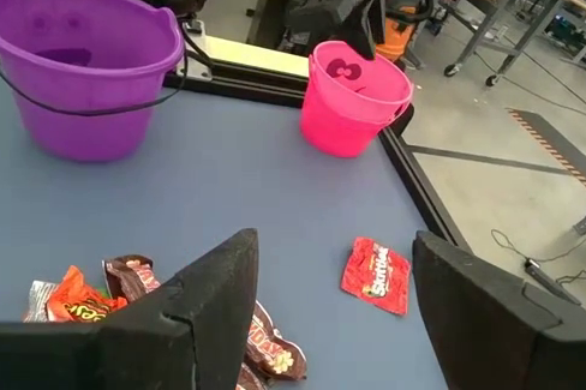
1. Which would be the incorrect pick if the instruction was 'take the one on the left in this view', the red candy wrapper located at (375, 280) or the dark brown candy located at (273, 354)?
the red candy wrapper
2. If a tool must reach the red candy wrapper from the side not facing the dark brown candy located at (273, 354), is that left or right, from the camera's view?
right
